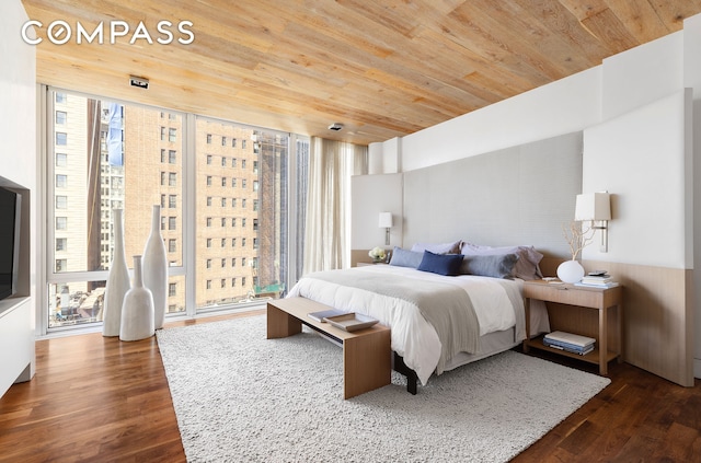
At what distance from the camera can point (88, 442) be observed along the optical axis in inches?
67.7

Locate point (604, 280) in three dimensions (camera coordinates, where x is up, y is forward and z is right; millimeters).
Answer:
(-377, 2568, 1940)

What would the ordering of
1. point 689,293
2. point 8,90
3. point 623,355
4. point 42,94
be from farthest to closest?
point 42,94 > point 623,355 > point 689,293 > point 8,90

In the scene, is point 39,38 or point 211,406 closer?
point 211,406

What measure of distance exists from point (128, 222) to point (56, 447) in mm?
2792

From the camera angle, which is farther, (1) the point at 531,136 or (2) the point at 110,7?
(1) the point at 531,136

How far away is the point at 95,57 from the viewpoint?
288 centimetres

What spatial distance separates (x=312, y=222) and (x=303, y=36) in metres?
2.96

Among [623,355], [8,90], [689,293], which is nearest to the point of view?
[8,90]

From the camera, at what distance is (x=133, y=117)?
13.0 ft

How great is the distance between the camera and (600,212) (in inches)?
106

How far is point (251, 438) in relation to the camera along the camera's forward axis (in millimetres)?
1737

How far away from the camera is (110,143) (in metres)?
3.85

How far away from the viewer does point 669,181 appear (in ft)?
7.77

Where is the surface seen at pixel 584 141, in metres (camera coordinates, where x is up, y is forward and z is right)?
(0.82, 3.06, 2.13)

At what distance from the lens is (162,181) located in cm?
413

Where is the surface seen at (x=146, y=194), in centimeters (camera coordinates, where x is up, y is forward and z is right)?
(45, 404, -246)

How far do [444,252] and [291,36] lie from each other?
2.73m

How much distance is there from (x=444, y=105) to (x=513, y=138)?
886mm

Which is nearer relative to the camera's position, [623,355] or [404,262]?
[623,355]

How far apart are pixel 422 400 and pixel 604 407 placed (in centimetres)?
108

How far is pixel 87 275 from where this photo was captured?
3.69 m

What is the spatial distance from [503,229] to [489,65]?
5.64 ft
